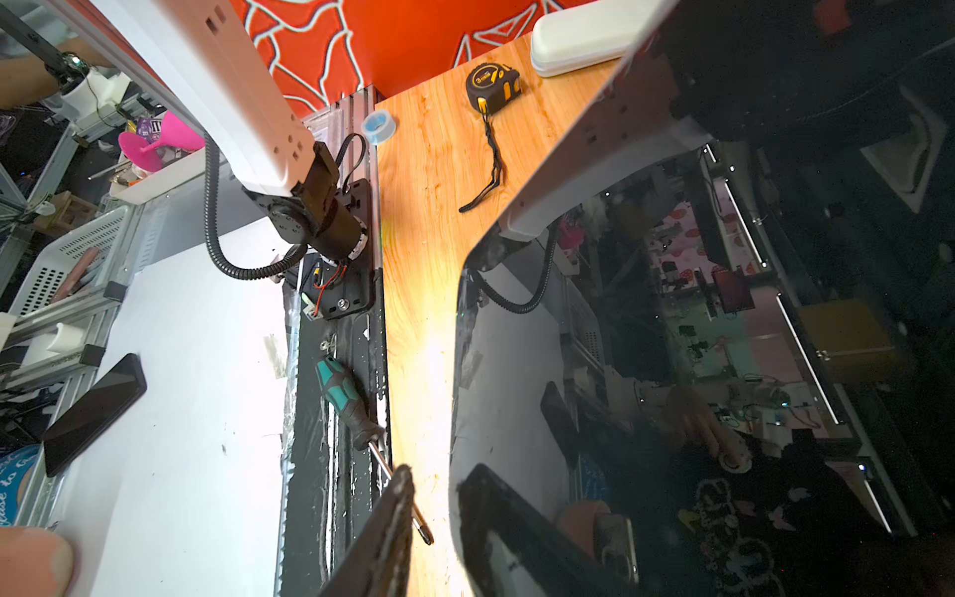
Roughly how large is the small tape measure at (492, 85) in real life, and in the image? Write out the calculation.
Real size ≈ 6.3 cm
Opposite edges: (478, 66), (506, 104)
Size in the image = √((506 − 478)² + (104 − 66)²) = 47 px
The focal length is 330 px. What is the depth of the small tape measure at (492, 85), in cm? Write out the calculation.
Depth = focal length × real size / size in the image = 330 × 6.3 / 47 = 44.2 cm
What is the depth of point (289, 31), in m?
0.521
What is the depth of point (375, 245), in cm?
45.2
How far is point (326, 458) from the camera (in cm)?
35.3
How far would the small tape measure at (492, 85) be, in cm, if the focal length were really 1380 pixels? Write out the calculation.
Depth = focal length × real size / size in the image = 1380 × 6.3 / 47 = 185.0 cm
